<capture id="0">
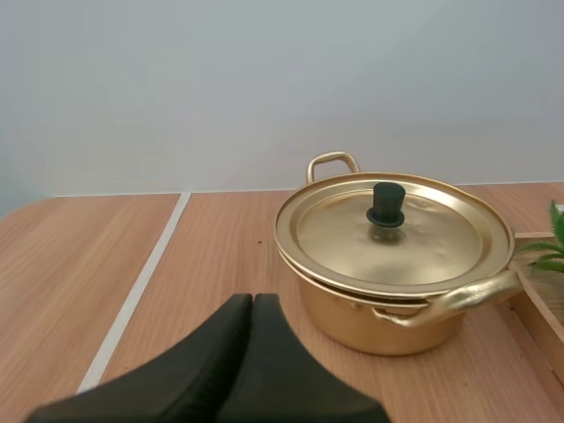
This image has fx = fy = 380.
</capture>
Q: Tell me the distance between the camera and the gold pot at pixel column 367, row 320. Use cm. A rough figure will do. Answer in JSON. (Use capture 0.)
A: {"result_cm": 24}
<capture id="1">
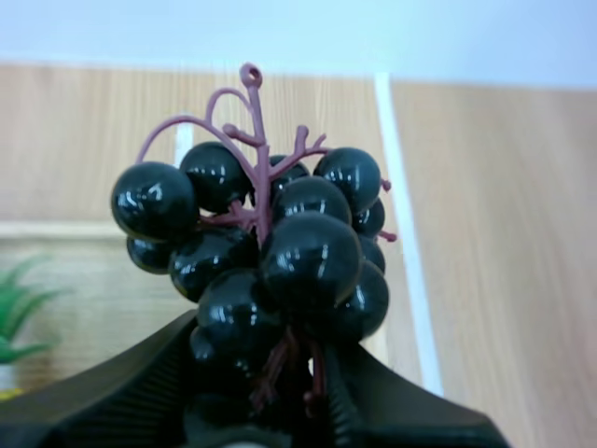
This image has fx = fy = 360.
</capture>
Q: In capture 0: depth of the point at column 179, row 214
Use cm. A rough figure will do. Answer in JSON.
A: {"result_cm": 46}
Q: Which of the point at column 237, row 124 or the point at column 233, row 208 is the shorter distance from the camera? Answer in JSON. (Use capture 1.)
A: {"result": "point at column 233, row 208"}
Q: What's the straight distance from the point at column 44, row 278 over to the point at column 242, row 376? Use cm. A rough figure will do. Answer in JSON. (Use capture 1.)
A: {"result_cm": 22}
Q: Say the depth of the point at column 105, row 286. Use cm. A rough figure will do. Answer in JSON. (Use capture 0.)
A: {"result_cm": 35}
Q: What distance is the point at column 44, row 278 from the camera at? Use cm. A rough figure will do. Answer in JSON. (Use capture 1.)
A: {"result_cm": 24}
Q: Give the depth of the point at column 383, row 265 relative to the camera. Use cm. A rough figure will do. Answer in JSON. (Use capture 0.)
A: {"result_cm": 24}
